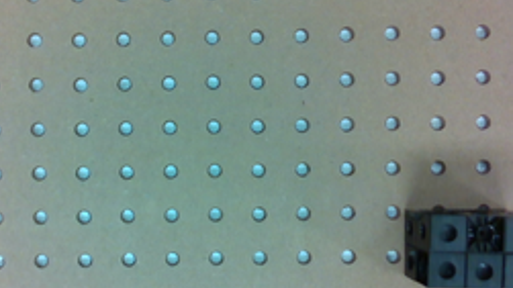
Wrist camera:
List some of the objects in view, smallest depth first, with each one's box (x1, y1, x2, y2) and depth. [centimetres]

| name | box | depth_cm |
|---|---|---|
| black plastic block | [468, 214, 507, 253] | 32.7 |
| black plastic block | [427, 251, 468, 288] | 32.7 |
| black plastic block | [429, 214, 468, 251] | 32.8 |
| black plastic block | [405, 245, 429, 284] | 34.2 |
| black plastic block | [405, 210, 429, 247] | 34.5 |

